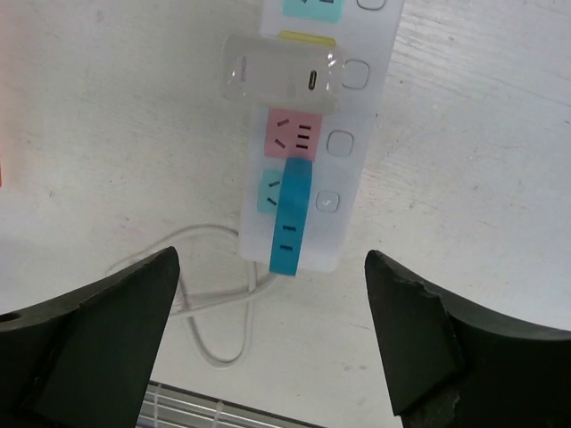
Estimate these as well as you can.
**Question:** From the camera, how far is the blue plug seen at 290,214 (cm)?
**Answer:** The depth of the blue plug seen at 290,214 is 18.9 centimeters.

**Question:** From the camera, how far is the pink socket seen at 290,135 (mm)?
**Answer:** The pink socket seen at 290,135 lies at roughly 226 millimeters from the camera.

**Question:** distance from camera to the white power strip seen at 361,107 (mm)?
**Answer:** The white power strip seen at 361,107 is at a depth of 214 millimeters.

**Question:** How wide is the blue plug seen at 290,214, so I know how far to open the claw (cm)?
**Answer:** The width of the blue plug seen at 290,214 is 1.6 centimeters.

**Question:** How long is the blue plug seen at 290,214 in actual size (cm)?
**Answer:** The true length of the blue plug seen at 290,214, not its pixel size, is 7.4 centimeters.

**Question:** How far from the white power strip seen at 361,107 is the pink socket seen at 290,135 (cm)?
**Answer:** The Euclidean distance from the pink socket seen at 290,135 to the white power strip seen at 361,107 measures 4.8 centimeters.

